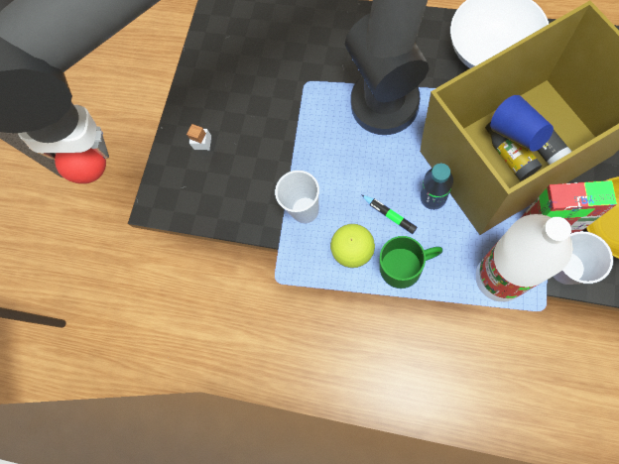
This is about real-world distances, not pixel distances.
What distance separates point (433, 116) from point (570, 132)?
0.33 m

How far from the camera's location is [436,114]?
2.683ft

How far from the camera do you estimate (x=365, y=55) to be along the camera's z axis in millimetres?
849

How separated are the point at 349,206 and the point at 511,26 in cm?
50.5

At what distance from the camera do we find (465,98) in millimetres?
872

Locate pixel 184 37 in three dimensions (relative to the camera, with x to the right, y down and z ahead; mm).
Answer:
(-495, -771, 2057)

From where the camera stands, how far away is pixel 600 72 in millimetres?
857

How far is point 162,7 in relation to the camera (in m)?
2.11

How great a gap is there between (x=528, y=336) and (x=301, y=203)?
987mm

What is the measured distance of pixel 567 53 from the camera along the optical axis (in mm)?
906

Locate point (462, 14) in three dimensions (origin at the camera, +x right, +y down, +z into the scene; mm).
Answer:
(308, -438, 1023)

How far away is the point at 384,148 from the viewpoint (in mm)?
1012

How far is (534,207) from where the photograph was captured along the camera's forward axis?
33.05 inches

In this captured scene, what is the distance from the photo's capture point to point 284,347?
167.4 centimetres

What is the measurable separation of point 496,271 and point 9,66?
26.43 inches

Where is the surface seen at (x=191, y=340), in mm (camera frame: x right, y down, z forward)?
(-384, 355, 1718)

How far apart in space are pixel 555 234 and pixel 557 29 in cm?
39.9
